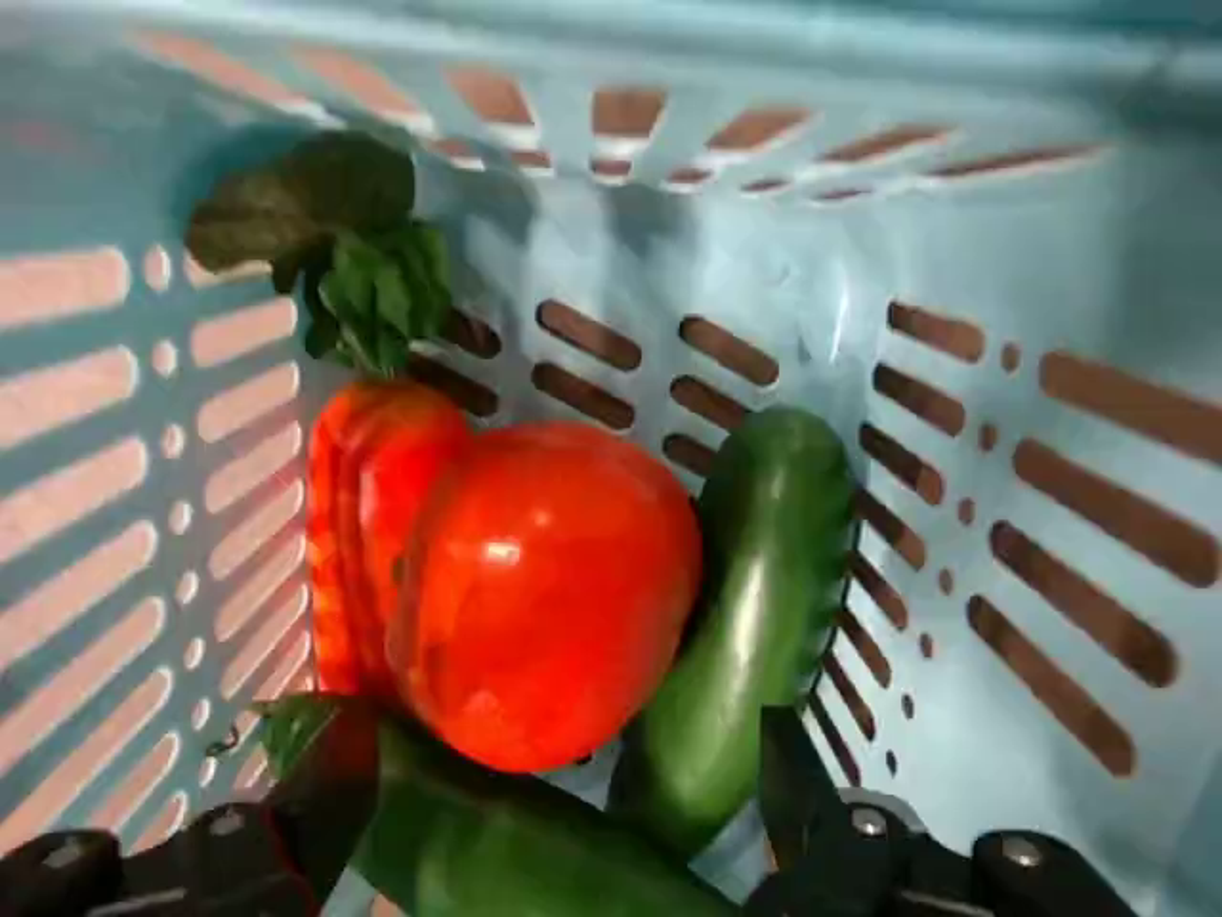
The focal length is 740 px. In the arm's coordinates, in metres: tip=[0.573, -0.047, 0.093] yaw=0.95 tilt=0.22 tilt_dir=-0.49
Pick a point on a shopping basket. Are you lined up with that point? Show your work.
Shopping basket: at (1070, 249)
Going straight down, the gripper lands at: (574, 679)
Error right in the image ≈ 0.085 m
Error up in the image ≈ 0.095 m
Image right, in the arm's axes = (cos(yaw), sin(yaw)) = (cos(0.95), sin(0.95)) = (0.582, 0.813)
Image up, in the arm's axes = (-sin(yaw), cos(yaw)) = (-0.813, 0.582)
Move = error right × image right + error up × image up = 0.085 × (0.582, 0.813) + 0.095 × (-0.813, 0.582) = (-0.028, 0.124) m
Target = tip + move = (0.573, -0.047) + (-0.028, 0.124) = (0.545, 0.077) m
Distance to move = √((-0.028)² + 0.124²) = 0.127 m
Lined up (within 0.02 m)? 0.127 ≥ 0.02, so no
